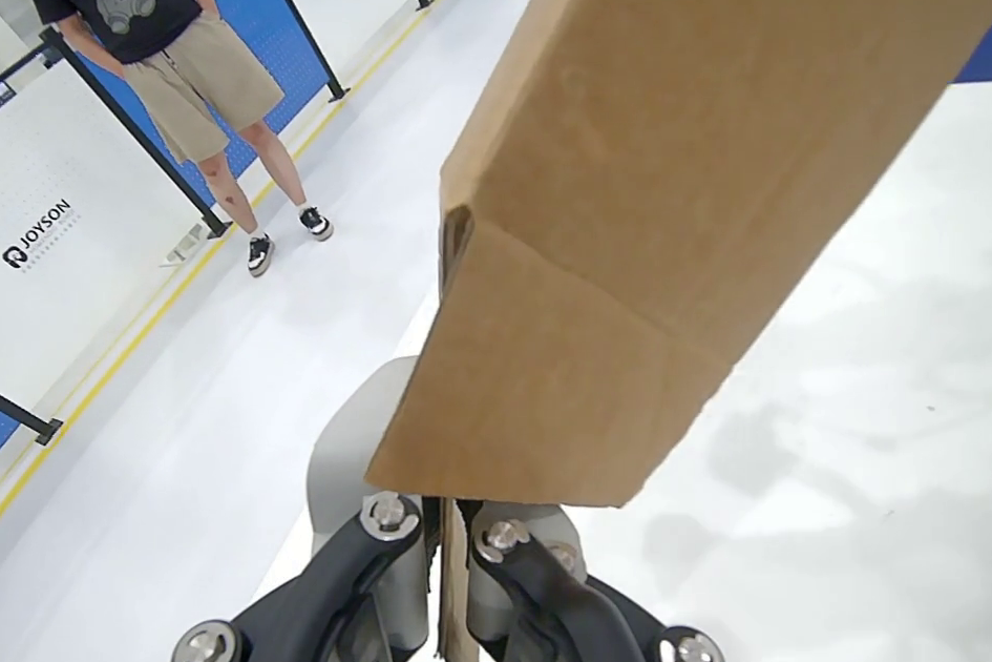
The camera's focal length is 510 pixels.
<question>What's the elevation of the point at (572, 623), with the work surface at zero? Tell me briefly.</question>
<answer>It's 10.7 inches up.</answer>
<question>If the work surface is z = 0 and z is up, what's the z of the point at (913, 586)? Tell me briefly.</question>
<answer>Its height is 0.0 inches.</answer>
